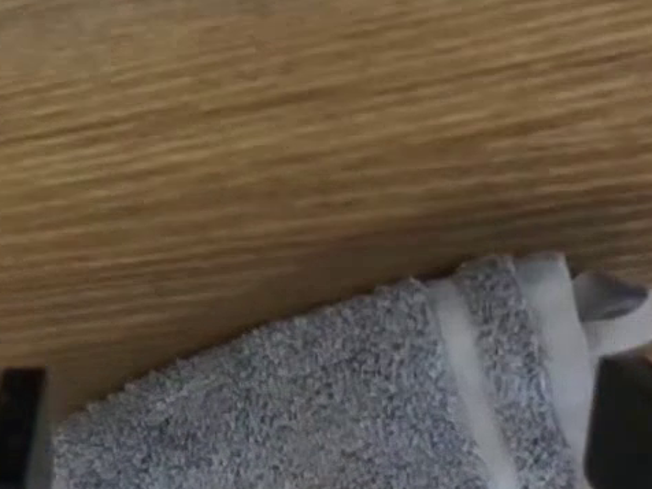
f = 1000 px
- From the viewpoint of this shot, is the towel at pixel column 306, row 455 under 5 inches away? (yes/no)
- no
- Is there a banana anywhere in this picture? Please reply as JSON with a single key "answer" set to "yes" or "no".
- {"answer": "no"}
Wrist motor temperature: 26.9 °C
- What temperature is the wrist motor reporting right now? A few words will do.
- 26.9 °C
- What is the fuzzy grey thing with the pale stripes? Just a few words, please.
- A grey towel or cloth
- What's the camera depth reading for the surface at column 249, row 92?
- Maybe 12.3 inches.
- please estimate depth for the surface at column 111, row 428
- Around 12.8 inches.
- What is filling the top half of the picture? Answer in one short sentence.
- It is a brown surface with a wood grain.
- Checking: how far is the surface at column 225, row 456 from my camera right now?
- Approximately 12.9 inches.
